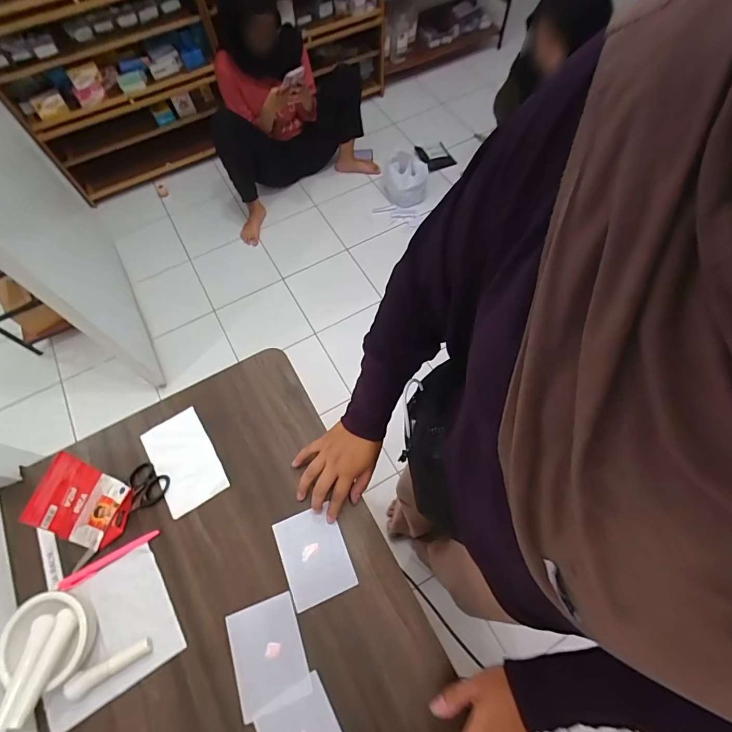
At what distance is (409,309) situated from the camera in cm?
43.5

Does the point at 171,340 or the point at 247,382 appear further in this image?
the point at 171,340

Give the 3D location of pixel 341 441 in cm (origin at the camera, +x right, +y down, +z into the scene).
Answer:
(-3.2, 10.1, 51.9)

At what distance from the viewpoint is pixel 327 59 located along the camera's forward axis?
189.3 centimetres

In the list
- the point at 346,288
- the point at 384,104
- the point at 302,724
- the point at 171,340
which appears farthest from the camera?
the point at 384,104

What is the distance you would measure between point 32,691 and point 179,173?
204.5cm

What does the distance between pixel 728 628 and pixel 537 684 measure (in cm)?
33.5

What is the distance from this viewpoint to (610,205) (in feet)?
0.581

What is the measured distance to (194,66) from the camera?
1.730m

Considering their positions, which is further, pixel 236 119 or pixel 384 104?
pixel 384 104

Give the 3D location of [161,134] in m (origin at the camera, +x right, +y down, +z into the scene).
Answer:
(-0.918, -1.037, 1.740)

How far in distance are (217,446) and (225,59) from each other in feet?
5.790

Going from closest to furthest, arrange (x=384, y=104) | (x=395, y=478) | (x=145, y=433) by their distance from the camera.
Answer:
(x=145, y=433), (x=395, y=478), (x=384, y=104)

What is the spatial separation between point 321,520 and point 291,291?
4.333ft

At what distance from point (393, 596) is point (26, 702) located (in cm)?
40.1

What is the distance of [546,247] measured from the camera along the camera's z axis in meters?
0.200

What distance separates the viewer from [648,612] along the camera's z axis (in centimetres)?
19.6

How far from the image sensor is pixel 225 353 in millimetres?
1568

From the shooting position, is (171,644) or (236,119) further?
(236,119)

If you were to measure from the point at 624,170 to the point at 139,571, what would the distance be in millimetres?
643

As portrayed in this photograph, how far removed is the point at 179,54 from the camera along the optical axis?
1.639m

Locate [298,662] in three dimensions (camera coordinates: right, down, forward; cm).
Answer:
(-8.1, 35.7, 46.6)

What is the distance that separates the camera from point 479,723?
1.279ft
